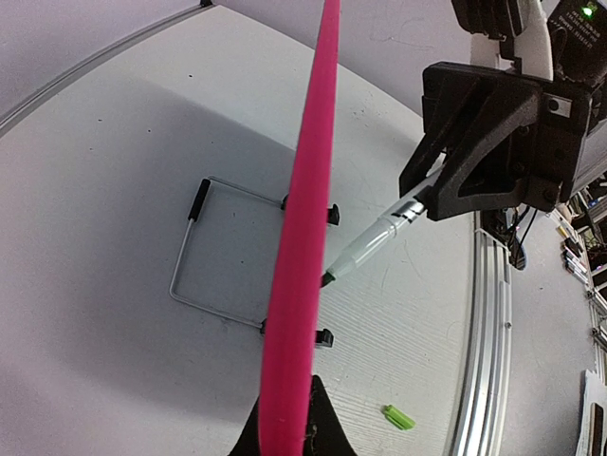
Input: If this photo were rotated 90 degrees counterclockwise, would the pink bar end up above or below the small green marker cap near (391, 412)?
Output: below
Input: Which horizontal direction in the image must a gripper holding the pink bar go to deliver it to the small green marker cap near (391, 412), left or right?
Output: right
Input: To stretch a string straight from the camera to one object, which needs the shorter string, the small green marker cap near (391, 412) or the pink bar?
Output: the pink bar
